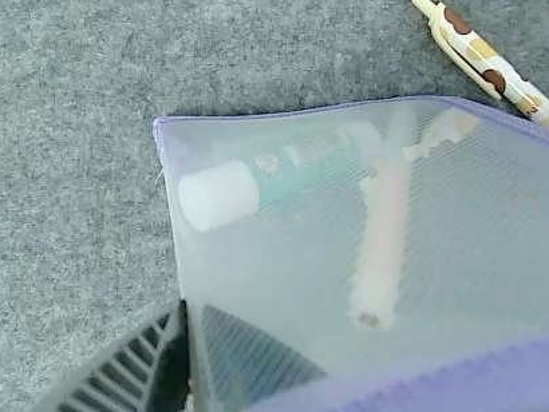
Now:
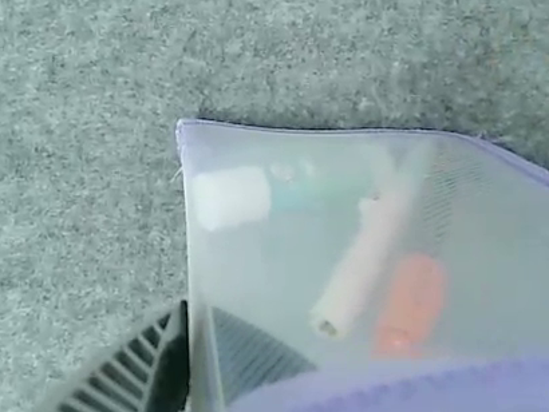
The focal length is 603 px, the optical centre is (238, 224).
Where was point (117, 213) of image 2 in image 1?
[69, 229]
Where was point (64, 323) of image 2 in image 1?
[26, 344]
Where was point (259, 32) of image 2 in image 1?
[197, 31]
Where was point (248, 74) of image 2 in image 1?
[190, 75]
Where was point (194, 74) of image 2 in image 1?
[135, 80]
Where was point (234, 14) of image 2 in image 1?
[172, 13]
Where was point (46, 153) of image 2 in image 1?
out of view
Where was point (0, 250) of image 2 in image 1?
out of view
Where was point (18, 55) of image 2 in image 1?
out of view
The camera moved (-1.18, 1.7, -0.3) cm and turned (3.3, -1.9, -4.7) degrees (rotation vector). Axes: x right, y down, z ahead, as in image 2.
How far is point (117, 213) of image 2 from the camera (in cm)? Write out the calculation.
In image 1: (69, 229)
Lens distortion: small
Corrected for the turn = (69, 229) rotated by (-3.3, 1.9, 4.7) degrees = (89, 251)
Disparity in y = 251 − 213 = 38 px
Pixels from centre = 251 − 224 = 27 px
Depth = (focal length × move down − pixels from centre × move ahead) ÷ disparity = (603 × 1.7 − 27 × (-0.3)) ÷ 38 = (1025.1 − (-8.1)) ÷ 38 = 1033.2 ÷ 38 = 27.2 cm
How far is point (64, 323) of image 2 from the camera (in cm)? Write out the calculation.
In image 1: (26, 344)
Lens distortion: small
Corrected for the turn = (26, 344) rotated by (-3.3, 1.9, 4.7) degrees = (35, 362)
Disparity in y = 362 − 323 = 39 px
Pixels from centre = 362 − 224 = 138 px
Depth = (focal length × move down − pixels from centre × move ahead) ÷ disparity = (603 × 1.7 − 138 × (-0.3)) ÷ 39 = (1025.1 − (-41.4)) ÷ 39 = 1066.5 ÷ 39 = 27.3 cm
